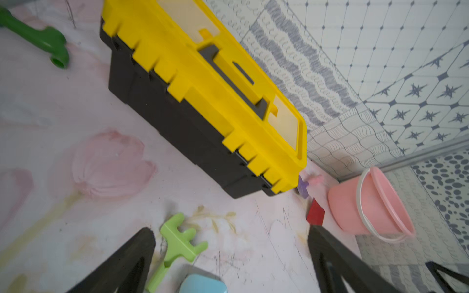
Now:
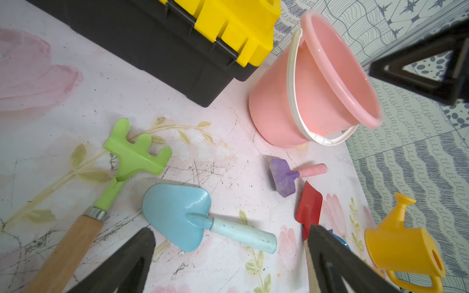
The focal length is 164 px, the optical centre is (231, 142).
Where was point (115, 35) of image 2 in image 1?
[187, 145]
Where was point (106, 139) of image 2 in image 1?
[161, 223]
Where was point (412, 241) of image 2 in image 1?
out of view
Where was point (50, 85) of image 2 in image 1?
[138, 176]
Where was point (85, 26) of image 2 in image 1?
[169, 136]
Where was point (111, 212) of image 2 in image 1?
out of view
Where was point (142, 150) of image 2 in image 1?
[185, 239]
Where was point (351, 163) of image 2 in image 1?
hidden
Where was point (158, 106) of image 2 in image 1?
[201, 195]
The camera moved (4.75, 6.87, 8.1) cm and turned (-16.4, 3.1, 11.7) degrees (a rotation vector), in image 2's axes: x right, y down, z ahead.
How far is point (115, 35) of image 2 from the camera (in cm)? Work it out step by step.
Same point in image 1: (187, 145)
Lens distortion: small, but non-square pixels can throw off triangulation
Depth by eye ~ 21.5 cm
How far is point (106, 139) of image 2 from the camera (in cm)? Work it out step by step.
Same point in image 1: (161, 223)
Lens distortion: small, but non-square pixels can throw off triangulation
Depth by eye ~ 20.1 cm
